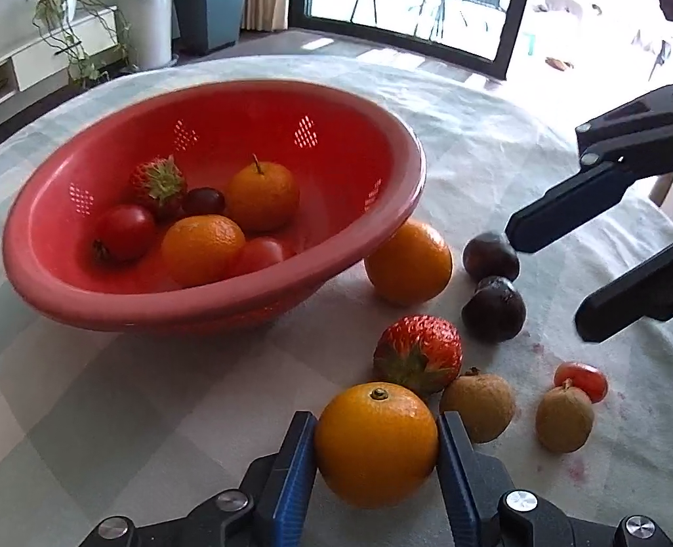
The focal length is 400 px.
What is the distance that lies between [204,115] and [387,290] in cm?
16.5

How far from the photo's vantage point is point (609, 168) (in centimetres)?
12.7

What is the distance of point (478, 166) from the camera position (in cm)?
28.1

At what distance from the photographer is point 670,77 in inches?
85.14

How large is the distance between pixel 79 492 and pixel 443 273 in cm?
17.6

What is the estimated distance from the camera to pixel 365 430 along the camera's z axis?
0.098 m

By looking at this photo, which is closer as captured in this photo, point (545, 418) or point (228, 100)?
point (545, 418)

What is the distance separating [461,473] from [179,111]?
0.246 meters

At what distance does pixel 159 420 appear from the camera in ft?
0.463

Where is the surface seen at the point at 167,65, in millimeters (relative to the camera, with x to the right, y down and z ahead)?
(-899, -1106, 1805)

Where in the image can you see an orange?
(376, 444)

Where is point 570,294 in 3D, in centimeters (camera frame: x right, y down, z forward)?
(13.0, 0.9, 20.0)

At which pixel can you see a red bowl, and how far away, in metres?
[113, 302], 0.105 metres

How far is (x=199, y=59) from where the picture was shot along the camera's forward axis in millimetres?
1889

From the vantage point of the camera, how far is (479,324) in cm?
16.7

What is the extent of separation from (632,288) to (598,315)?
0.013 meters

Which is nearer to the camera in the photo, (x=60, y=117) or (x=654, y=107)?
(x=654, y=107)

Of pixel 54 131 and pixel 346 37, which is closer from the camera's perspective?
pixel 54 131

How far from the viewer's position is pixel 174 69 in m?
0.423
